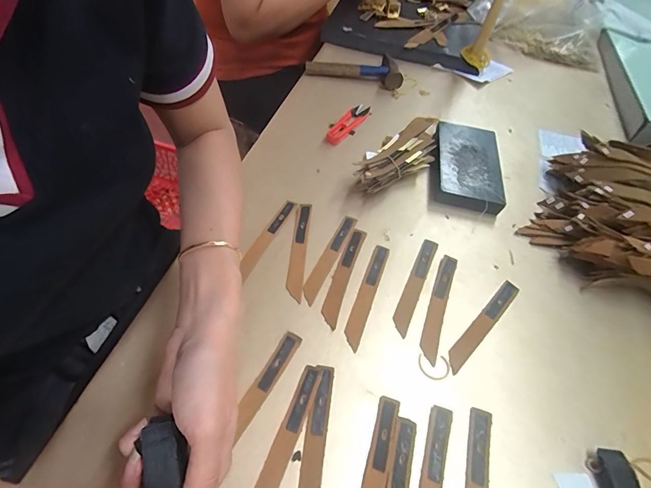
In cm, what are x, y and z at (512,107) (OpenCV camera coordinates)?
(31.2, -23.1, 68.0)

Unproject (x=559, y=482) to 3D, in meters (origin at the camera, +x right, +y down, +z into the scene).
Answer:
(0.180, 0.186, 0.317)

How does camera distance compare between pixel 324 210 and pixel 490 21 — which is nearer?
pixel 324 210

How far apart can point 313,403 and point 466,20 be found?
81.0cm

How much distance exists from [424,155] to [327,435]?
14.81 inches

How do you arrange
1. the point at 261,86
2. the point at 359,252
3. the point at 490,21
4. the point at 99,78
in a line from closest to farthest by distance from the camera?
the point at 99,78, the point at 359,252, the point at 490,21, the point at 261,86

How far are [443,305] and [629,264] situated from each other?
0.185 m

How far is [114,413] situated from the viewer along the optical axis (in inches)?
11.42

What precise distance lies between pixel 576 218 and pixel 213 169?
0.410 metres

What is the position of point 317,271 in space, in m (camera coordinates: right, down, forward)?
(-0.011, 0.030, 0.409)

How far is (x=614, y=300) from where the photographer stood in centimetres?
43.4

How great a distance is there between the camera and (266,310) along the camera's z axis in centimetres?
36.4

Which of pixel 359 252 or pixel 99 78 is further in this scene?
pixel 359 252

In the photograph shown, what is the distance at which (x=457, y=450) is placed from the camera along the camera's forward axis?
0.317 m

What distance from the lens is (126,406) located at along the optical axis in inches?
11.62

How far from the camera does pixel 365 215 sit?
467 mm

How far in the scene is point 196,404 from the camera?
0.205 metres

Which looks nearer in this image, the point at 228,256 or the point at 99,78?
the point at 99,78

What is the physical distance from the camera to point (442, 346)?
37.4 cm

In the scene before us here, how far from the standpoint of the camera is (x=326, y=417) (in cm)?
31.7

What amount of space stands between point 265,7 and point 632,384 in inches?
28.36

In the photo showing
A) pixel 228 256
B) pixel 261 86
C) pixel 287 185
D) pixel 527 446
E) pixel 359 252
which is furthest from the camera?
pixel 261 86

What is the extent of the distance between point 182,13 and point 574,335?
1.482 feet
